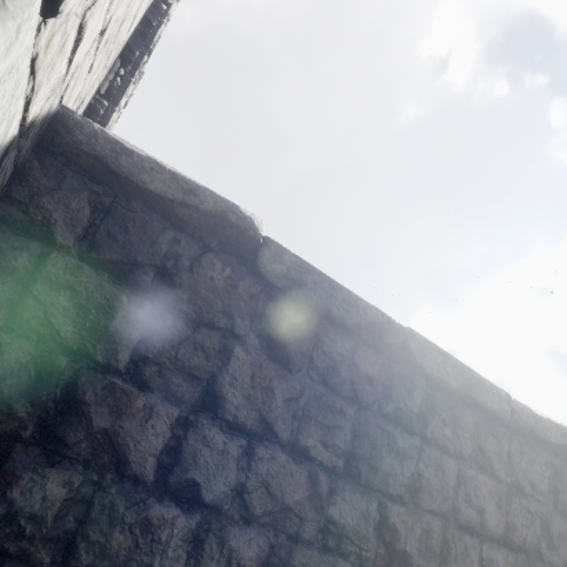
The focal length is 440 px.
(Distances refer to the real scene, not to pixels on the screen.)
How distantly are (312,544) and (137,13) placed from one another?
348 cm

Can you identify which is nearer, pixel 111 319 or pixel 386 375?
pixel 111 319

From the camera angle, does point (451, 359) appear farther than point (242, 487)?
Yes

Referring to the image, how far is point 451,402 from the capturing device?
3.25 m

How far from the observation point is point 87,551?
168 cm

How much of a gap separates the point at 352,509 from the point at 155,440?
4.20 feet

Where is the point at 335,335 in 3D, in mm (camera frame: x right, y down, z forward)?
(310, 335, 2760)

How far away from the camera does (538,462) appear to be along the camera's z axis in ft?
12.1

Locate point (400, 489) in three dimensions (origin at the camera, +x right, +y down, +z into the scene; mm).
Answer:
(722, 1298, 2776)

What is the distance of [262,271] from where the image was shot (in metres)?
2.51

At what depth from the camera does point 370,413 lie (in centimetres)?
278

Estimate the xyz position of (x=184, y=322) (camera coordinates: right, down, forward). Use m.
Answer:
(-0.51, 0.20, 2.19)

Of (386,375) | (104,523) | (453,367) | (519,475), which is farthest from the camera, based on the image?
(519,475)

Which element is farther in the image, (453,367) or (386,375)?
(453,367)

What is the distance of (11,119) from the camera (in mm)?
1284

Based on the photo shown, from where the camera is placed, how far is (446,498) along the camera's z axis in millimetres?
2994

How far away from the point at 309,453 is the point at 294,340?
640mm

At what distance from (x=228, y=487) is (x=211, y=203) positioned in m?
1.48

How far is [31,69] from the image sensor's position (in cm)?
131

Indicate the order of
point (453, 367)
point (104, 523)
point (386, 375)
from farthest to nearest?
point (453, 367) → point (386, 375) → point (104, 523)

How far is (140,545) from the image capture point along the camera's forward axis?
1.80 metres

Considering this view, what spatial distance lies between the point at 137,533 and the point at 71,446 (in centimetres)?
49

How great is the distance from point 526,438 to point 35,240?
12.5ft
